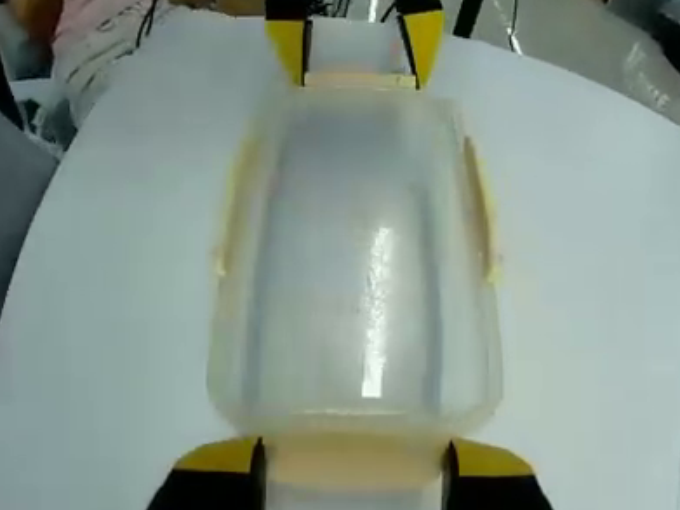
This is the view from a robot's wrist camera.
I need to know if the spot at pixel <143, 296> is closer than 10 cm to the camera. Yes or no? no
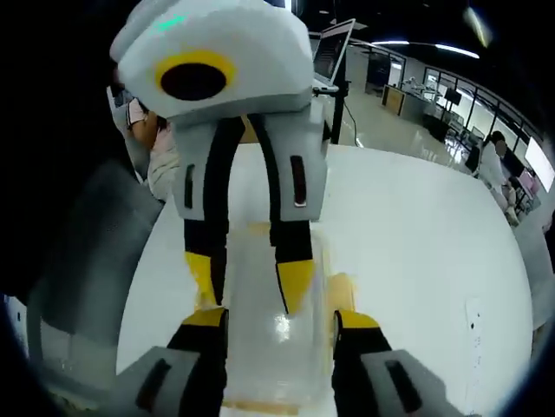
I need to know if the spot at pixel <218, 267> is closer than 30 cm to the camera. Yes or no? yes
